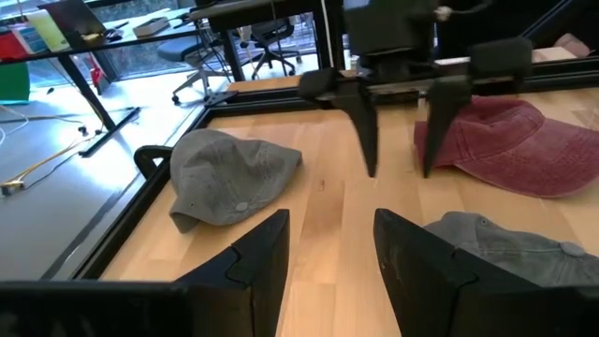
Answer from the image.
In terms of distance to the camera, between the spot at pixel (164, 171) and the spot at pixel (47, 214) the larger belongs to the spot at pixel (47, 214).
The distance from the camera to the spot at pixel (75, 107) is 328 cm.
The distance from the camera to the spot at pixel (199, 205) is 37 cm.
The distance from the spot at pixel (75, 107) to the spot at pixel (398, 284) is 413 cm.
The actual distance between the spot at pixel (47, 214) and the spot at pixel (199, 205) is close to 218 cm.
The distance from the camera to the spot at pixel (397, 67) is 26 cm.
The spot at pixel (206, 241) sits 38 cm from the camera.
